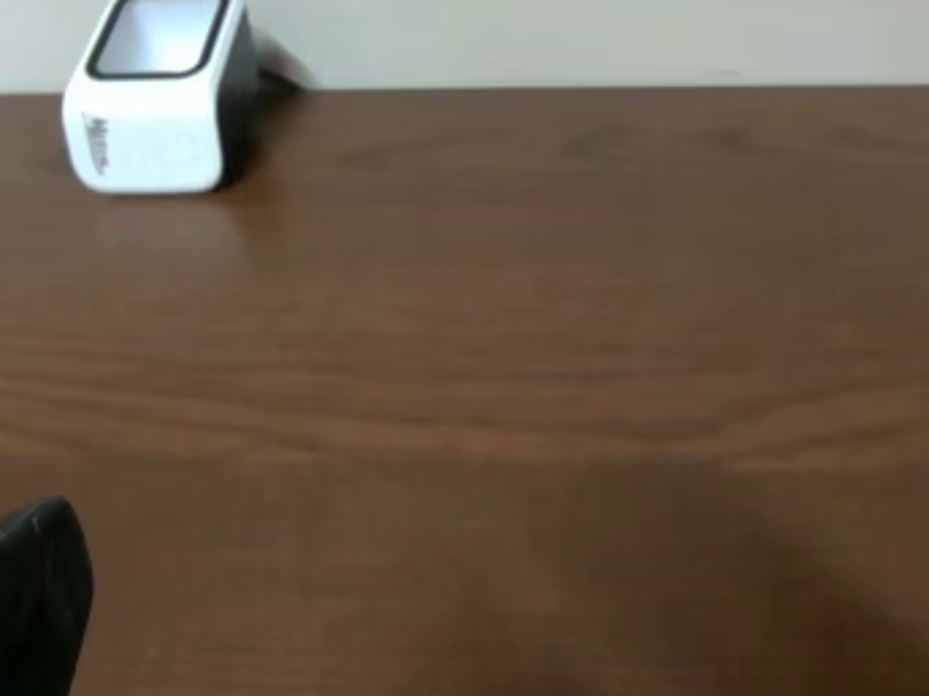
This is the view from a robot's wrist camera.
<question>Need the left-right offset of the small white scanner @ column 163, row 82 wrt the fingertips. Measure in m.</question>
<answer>Left by 0.188 m.</answer>
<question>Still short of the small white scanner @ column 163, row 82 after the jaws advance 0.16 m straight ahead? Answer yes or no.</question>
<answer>Yes.</answer>
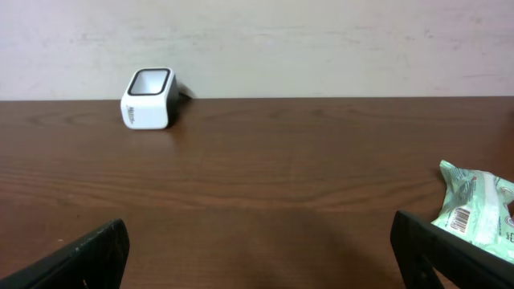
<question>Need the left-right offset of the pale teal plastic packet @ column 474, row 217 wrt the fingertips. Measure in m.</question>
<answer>Right by 0.222 m.</answer>
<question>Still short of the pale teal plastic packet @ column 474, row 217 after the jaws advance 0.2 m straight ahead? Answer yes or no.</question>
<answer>No.</answer>
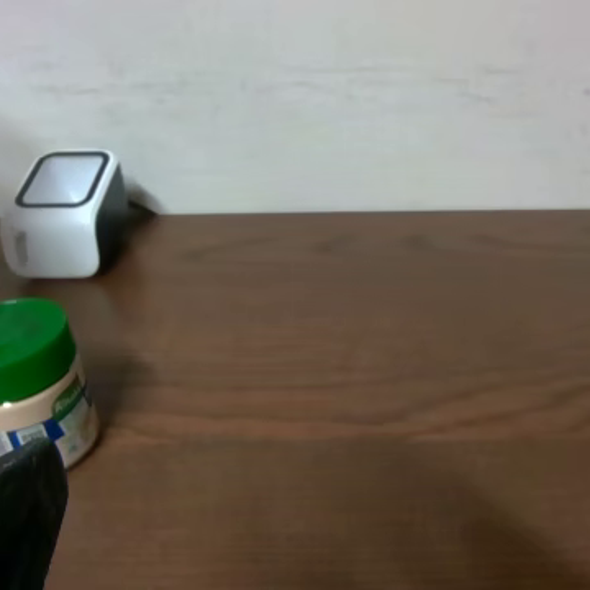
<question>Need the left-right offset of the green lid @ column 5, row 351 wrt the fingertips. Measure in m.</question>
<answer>Left by 0.158 m.</answer>
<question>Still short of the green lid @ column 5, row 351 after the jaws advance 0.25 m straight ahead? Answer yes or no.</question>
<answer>No.</answer>
